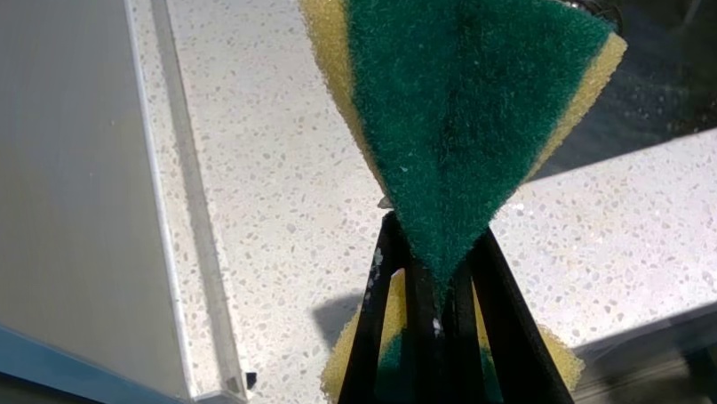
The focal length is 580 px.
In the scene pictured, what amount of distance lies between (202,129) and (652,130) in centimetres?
48.2

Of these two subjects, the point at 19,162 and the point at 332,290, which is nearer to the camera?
the point at 19,162

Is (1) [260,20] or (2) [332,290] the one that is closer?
(2) [332,290]

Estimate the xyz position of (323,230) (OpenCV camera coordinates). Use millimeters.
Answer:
(-20, 17, 325)

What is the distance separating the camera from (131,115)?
0.295m

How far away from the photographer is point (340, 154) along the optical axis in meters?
0.347

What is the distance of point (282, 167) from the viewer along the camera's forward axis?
342 mm

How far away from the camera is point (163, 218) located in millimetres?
291

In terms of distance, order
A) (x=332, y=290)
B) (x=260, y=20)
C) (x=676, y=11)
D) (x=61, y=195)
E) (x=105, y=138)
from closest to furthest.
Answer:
(x=61, y=195) → (x=105, y=138) → (x=332, y=290) → (x=260, y=20) → (x=676, y=11)

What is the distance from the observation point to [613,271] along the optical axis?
0.308 meters

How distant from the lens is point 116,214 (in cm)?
23.2

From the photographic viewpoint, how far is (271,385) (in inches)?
11.27

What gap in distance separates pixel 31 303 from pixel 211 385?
12.1cm

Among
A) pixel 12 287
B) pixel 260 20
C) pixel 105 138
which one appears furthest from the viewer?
pixel 260 20

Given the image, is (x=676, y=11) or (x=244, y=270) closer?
(x=244, y=270)

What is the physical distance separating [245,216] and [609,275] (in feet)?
0.673

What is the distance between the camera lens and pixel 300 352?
0.294m

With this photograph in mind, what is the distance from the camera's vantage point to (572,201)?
12.84 inches

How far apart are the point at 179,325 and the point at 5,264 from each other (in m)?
0.129

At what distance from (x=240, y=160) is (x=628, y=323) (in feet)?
0.771

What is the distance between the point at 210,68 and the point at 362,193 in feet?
0.413

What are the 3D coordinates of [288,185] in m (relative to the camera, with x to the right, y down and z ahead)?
(-0.041, -0.009, 0.337)

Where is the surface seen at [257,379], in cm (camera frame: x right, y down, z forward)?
(-5.2, 9.0, 28.8)
